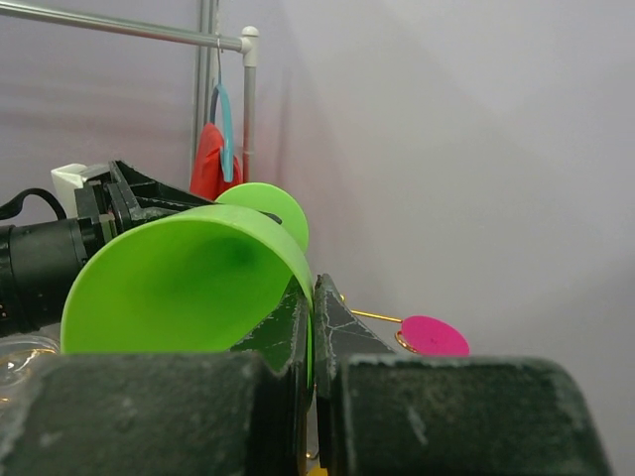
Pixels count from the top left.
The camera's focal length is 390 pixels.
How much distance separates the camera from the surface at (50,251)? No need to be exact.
Around 20 centimetres

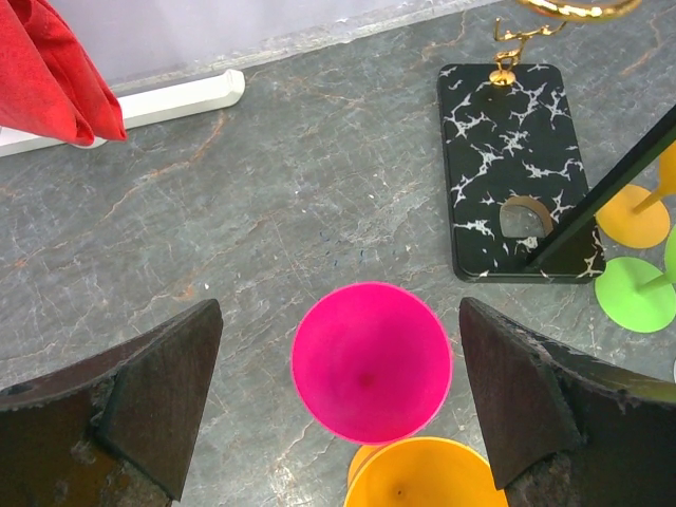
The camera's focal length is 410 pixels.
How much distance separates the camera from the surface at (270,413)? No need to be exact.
Around 36 centimetres

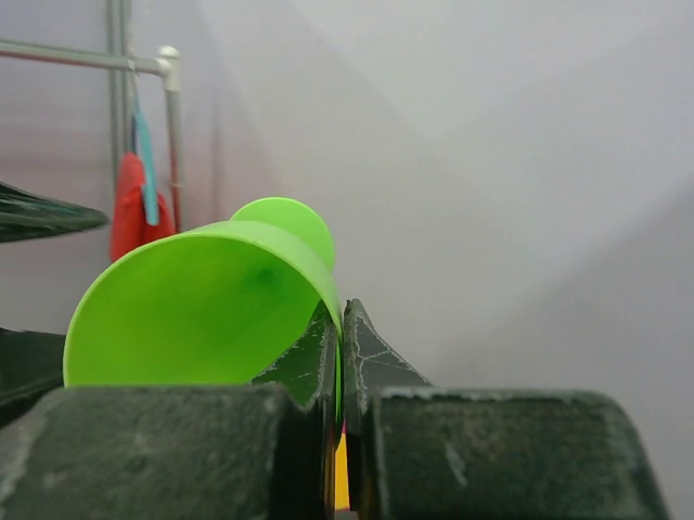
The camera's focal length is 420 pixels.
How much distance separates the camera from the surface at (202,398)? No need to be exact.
Around 3 centimetres

